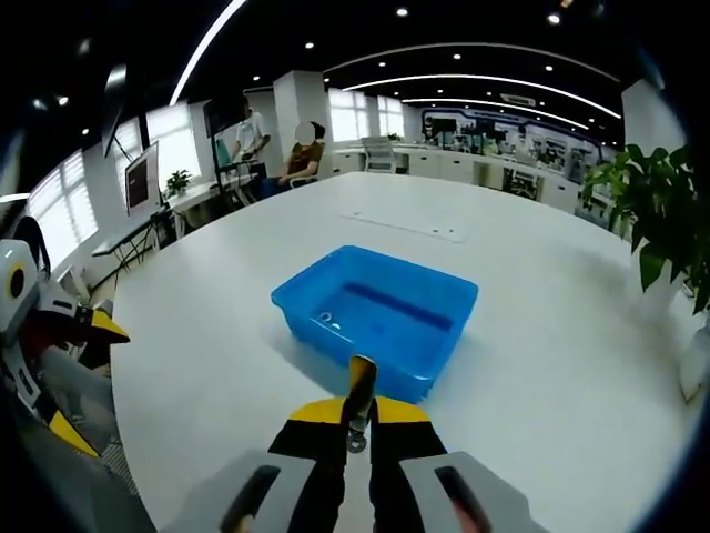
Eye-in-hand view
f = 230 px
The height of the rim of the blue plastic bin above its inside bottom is 50 mm.
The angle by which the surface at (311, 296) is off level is 80 deg.
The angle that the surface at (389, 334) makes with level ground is 1 deg.
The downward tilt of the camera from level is 31 deg.
